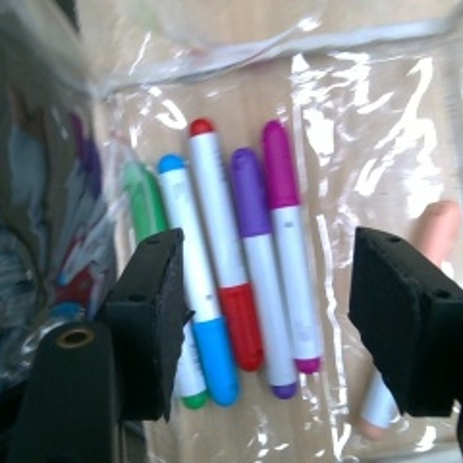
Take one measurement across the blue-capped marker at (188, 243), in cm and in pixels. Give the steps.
Physical span ≈ 13.6 cm
Edge pixels: (167, 155), (229, 406)
Span in pixels = √((229 − 167)² + (406 − 155)²) = 259 px
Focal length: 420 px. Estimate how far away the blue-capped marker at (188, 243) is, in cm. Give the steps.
Distance from the camera = focal length × physical span ÷ span in pixels = 420 × 13.6 ÷ 259 = 22.1 cm
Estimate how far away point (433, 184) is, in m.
0.237
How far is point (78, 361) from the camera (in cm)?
6.2
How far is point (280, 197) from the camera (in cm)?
21.8
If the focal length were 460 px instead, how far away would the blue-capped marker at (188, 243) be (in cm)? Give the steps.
Distance from the camera = focal length × physical span ÷ span in pixels = 460 × 13.6 ÷ 259 = 24.2 cm
